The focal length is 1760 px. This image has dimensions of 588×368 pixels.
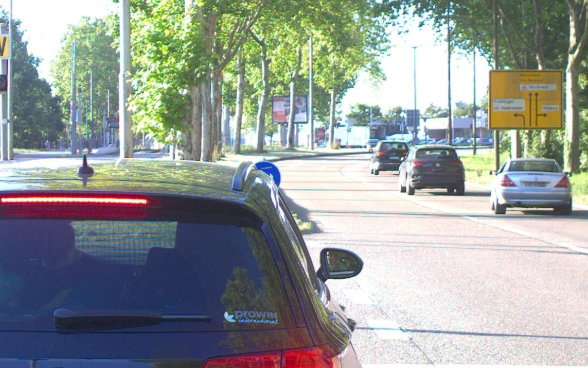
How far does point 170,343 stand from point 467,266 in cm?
1769

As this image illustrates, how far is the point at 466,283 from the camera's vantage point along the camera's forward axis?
63.9 ft

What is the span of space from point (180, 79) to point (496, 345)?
2763cm

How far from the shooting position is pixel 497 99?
67727 millimetres

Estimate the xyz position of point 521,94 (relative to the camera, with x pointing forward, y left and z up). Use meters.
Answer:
(67.63, -8.68, 3.42)

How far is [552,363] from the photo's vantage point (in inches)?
488

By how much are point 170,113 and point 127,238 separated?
1402 inches

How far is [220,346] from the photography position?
188 inches

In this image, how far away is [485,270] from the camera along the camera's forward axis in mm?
21201

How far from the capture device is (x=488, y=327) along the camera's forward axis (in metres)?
14.8

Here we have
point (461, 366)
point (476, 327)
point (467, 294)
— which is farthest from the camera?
point (467, 294)

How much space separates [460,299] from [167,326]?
508 inches

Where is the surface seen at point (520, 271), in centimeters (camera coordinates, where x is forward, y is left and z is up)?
(2126, -271, -104)

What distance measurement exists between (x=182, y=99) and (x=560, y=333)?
26.8m

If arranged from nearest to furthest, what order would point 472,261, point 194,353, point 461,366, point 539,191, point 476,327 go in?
point 194,353 → point 461,366 → point 476,327 → point 472,261 → point 539,191

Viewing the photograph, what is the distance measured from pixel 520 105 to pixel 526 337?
54.3 metres

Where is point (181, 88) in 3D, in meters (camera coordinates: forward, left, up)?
(40.68, 2.60, 2.19)

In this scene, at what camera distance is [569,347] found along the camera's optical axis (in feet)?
44.4

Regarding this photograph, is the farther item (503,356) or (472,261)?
(472,261)

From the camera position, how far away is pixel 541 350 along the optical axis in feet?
43.2

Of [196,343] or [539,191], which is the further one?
[539,191]

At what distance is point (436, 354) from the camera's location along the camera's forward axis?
12795 millimetres

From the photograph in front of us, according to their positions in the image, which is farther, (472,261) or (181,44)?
(181,44)
